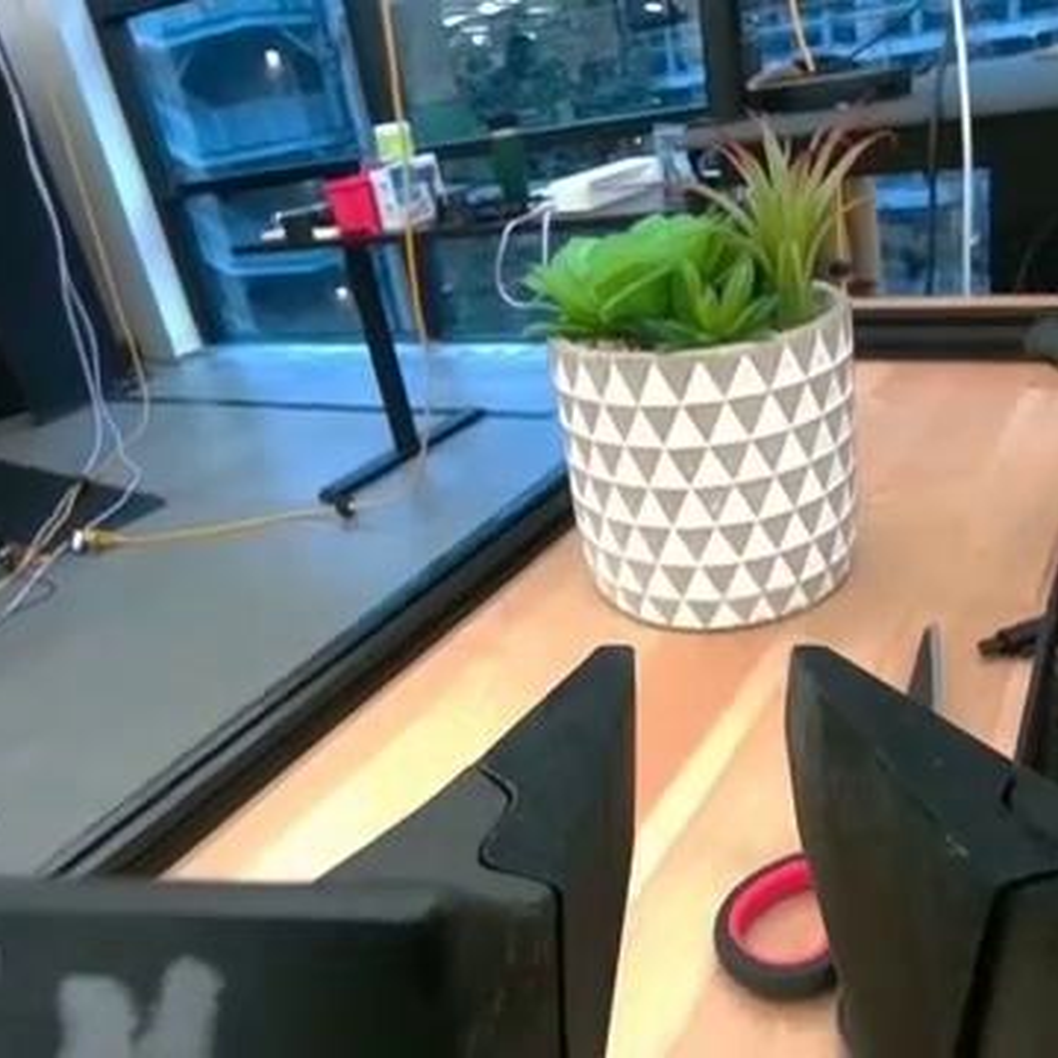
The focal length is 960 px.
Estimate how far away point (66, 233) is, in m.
4.07
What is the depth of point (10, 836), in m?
1.69
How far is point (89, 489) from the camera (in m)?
3.30
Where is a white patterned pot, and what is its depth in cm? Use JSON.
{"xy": [706, 427], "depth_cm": 36.6}
